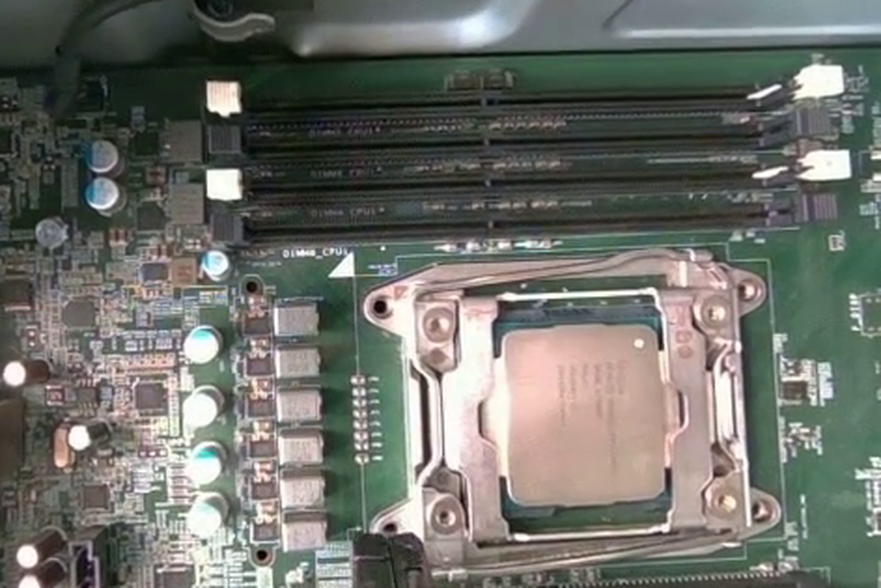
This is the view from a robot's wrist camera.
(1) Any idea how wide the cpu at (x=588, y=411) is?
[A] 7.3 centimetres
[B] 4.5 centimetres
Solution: B
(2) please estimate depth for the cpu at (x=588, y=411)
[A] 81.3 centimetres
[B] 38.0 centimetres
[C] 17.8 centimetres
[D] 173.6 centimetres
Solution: C
